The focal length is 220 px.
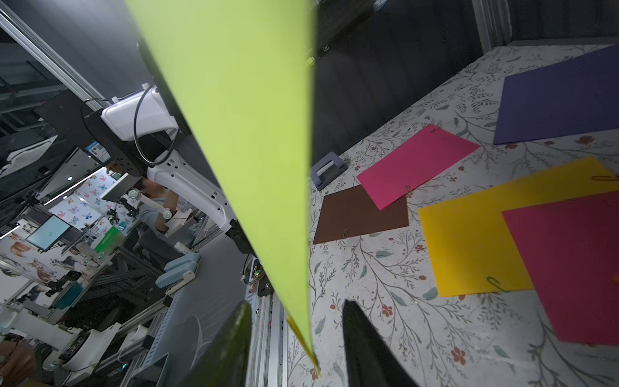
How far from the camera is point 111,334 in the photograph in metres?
0.787

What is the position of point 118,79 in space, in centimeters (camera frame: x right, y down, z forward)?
(-52.8, -29.9, 62.9)

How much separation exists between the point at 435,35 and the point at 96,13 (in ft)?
2.963

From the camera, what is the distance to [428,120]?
54.0 centimetres

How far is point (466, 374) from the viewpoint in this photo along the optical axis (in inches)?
8.68

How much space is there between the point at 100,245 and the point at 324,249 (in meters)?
3.335

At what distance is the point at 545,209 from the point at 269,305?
461mm

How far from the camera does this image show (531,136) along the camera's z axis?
34.5 centimetres

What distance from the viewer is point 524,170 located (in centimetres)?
31.8

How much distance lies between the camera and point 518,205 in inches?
11.50

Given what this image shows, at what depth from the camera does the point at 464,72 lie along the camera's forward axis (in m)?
0.586

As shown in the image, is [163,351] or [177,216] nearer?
[163,351]

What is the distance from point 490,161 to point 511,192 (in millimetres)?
74

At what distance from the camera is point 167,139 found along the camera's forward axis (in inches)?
16.97

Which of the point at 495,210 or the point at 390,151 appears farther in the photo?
the point at 390,151

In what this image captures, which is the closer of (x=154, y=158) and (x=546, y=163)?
(x=546, y=163)

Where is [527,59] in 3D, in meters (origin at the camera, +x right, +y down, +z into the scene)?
(0.493, -0.262, 0.468)

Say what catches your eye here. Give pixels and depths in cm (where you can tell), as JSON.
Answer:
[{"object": "thin orange paperclip", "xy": [301, 338]}, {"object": "hole punch", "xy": [326, 167], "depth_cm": 64.8}]
